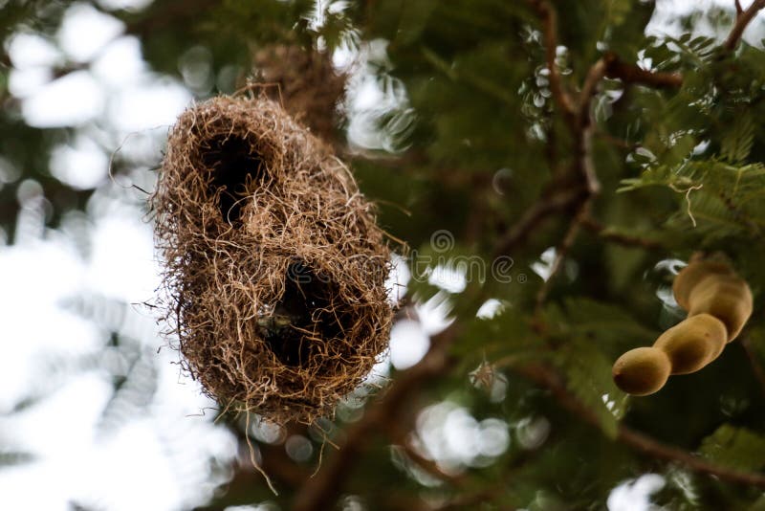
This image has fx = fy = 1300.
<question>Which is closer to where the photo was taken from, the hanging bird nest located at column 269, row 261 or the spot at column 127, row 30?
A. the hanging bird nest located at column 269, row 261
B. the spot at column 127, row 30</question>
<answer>A</answer>
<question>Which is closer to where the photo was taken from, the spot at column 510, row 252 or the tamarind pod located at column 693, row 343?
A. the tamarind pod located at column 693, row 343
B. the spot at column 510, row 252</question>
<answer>A</answer>
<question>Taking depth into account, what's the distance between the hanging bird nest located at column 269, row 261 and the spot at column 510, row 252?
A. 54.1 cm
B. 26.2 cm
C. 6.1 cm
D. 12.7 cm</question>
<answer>B</answer>
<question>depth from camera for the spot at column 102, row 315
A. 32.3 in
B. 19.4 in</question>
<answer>A</answer>
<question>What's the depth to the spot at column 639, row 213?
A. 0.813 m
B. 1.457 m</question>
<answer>A</answer>
